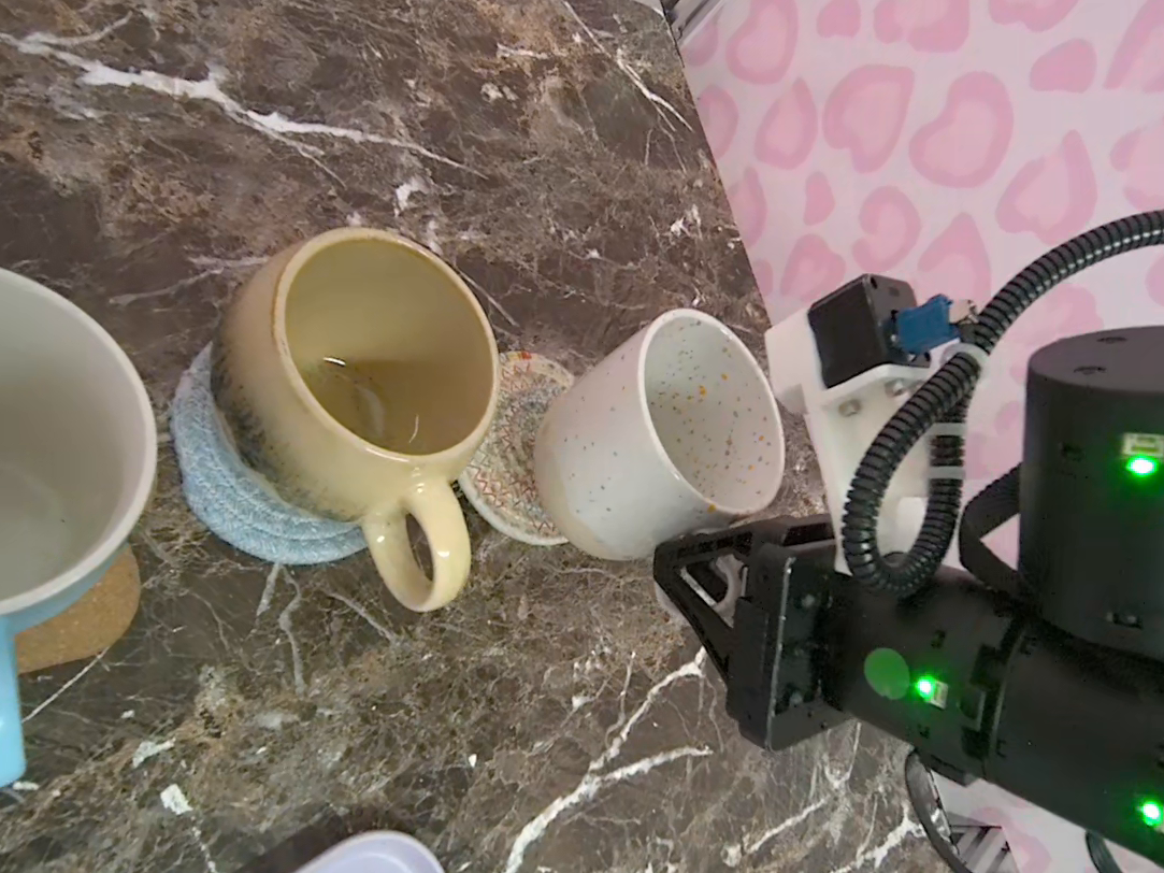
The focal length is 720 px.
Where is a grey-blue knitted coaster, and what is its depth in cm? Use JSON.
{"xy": [231, 510], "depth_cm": 29.8}
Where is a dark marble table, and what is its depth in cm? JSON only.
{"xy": [388, 83], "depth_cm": 40.7}
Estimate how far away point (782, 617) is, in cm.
23.0
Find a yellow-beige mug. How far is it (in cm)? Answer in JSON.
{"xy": [354, 386], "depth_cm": 34.3}
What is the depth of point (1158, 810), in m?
0.172
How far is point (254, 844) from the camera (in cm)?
27.9
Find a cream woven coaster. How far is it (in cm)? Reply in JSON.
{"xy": [511, 475], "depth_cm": 38.7}
